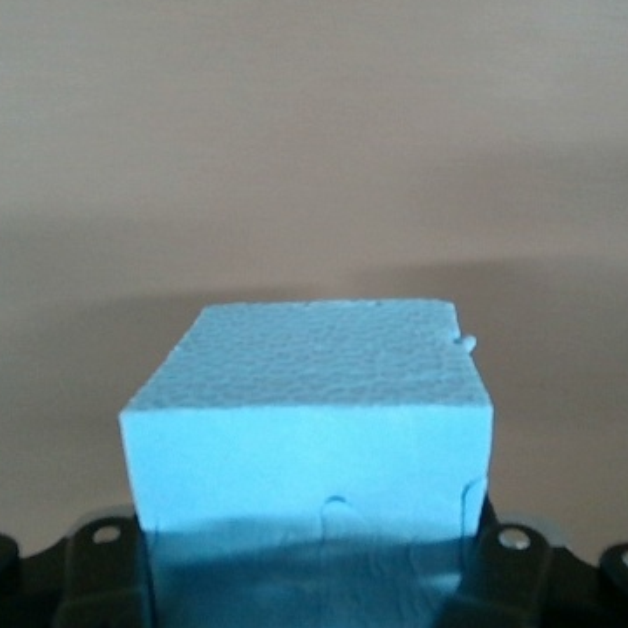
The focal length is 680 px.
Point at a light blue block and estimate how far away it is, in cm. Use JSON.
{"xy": [307, 440], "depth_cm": 11.4}
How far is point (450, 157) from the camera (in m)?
0.248
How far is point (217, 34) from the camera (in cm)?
23.6
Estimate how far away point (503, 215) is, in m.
0.253
